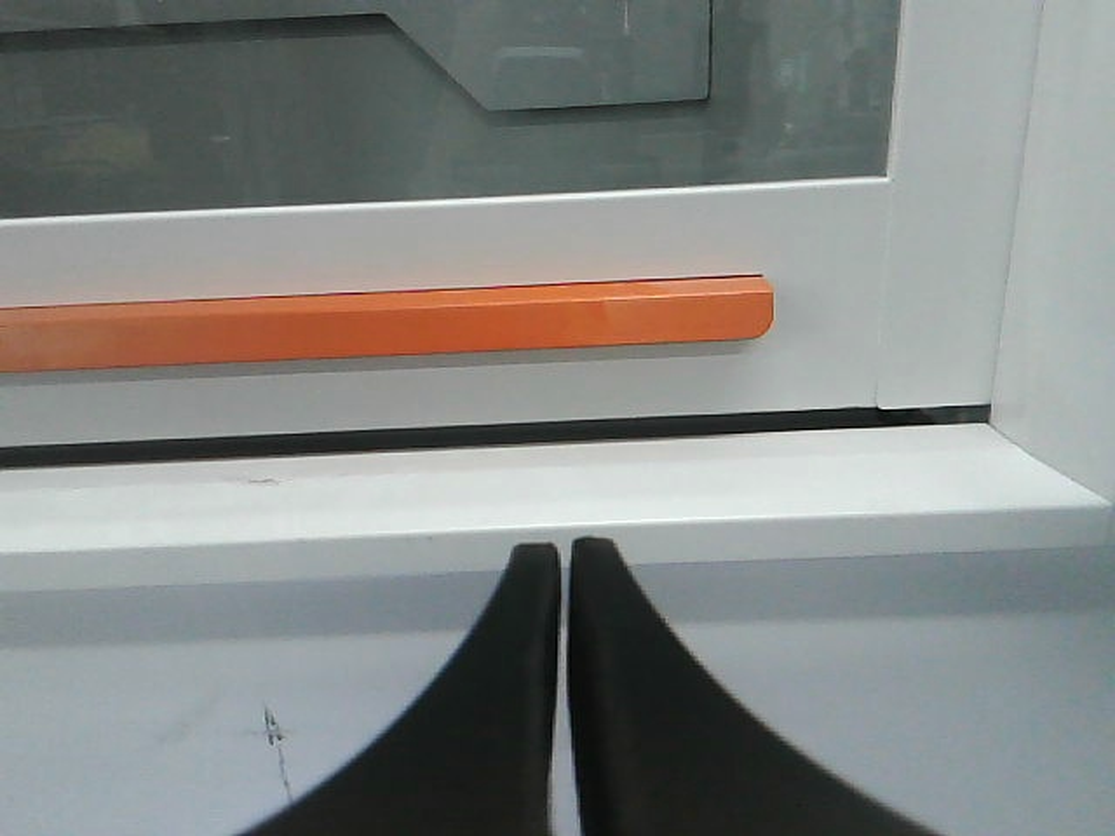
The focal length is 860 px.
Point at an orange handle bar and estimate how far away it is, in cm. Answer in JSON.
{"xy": [384, 323], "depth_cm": 38.1}
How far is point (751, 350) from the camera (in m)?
0.40
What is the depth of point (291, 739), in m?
0.42
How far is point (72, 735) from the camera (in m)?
0.41
